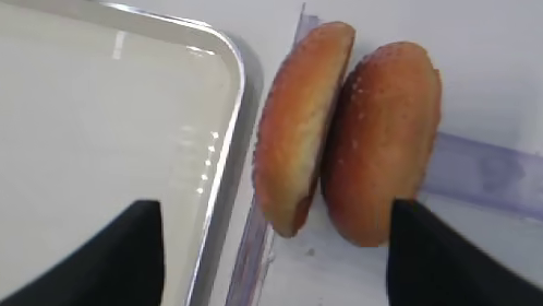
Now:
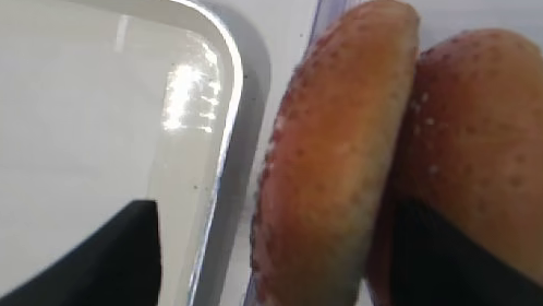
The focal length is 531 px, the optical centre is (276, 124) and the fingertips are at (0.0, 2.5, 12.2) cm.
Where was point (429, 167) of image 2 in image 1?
[359, 114]
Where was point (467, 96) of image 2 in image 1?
[381, 75]
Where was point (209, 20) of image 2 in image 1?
[219, 38]
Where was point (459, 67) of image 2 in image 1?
[378, 60]
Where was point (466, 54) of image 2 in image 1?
[383, 53]
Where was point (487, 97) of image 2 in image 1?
[392, 74]
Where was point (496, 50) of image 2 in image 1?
[400, 50]
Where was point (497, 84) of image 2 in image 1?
[397, 67]
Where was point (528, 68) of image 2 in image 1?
[416, 59]
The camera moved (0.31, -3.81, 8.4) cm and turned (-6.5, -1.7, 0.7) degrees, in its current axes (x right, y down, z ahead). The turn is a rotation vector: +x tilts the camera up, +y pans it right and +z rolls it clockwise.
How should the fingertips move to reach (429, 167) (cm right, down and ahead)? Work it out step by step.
In image 1: (359, 114)
Lens distortion: small
Corrected for the turn = (359, 114) rotated by (6.5, 1.7, -0.7) degrees = (376, 52)
Shift in y = 52 − 167 = -115 px
Pixels from centre = 52 − 124 = -72 px
Depth = (focal length × move down − pixels from centre × move ahead) / shift = (531 × (-3.81) − (-72) × 8.4) / (-115) = (-2023.11 − (-604.8)) / (-115) = -1418.31 / (-115) = 12.3 cm
Right of the camera = (x − centre x) × depth / focal length = (429 − 276) × 12.3 / 531 = 3.5 cm
Down from the camera = (y − centre y) × depth / focal length = (167 − 124) × 12.3 / 531 = 1.0 cm
From the fingertips = (right, down, depth) − fingertips = (3.5, 1.0, 12.3) − (0.0, 2.5, 12.2) = (3.5, -1.5, 0.1) cm
Between the fingers? maybe
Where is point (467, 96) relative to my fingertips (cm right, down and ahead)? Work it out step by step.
In image 1: (381, 75)
Lens distortion: small
Corrected for the turn = (381, 75) rotated by (6.5, 1.7, -0.7) degrees = (398, 11)
Shift in y = 11 − 96 = -85 px
Pixels from centre = 11 − 124 = -113 px
Depth = (focal length × move down − pixels from centre × move ahead) / shift = (531 × (-3.81) − (-113) × 8.4) / (-85) = (-2023.11 − (-949.2)) / (-85) = -1073.91 / (-85) = 12.6 cm
Right of the camera = (x − centre x) × depth / focal length = (467 − 276) × 12.6 / 531 = 4.5 cm
Down from the camera = (y − centre y) × depth / focal length = (96 − 124) × 12.6 / 531 = -0.7 cm
From the fingertips = (right, down, depth) − fingertips = (4.5, -0.7, 12.6) − (0.0, 2.5, 12.2) = (4.5, -3.2, 0.4) cm
Between the fingers? no
